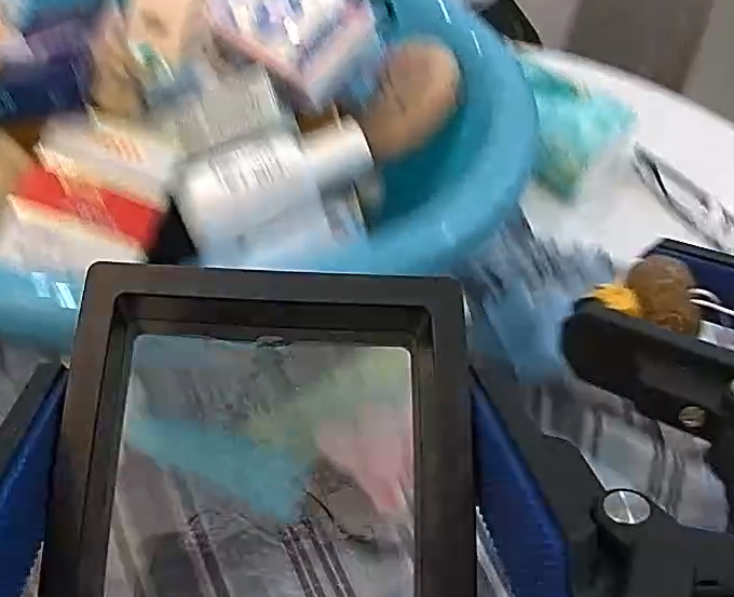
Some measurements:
Is the surface at (644,376) less than 180 mm out from the lens?
Answer:
Yes
What's the difference between how far the surface at (86,134) is and how far the surface at (446,518) is from the camera? No need to be exact.
Answer:
145 mm
Tell me the depth offset from the surface at (377,402) to the surface at (375,66). No need to be exact.
Answer:
224 mm
Say the depth of the surface at (202,201). No need to be exact.
Answer:
269 mm
Distance, the surface at (377,402) to the surface at (644,376)? No need to be exact.
Answer:
57 mm
Find the distance between the surface at (182,18) and the camera. No need to be exact.
Answer:
345 mm
Can you estimate how far the surface at (446,518) is from the surface at (375,66)? No need to be exact.
Answer:
289 mm
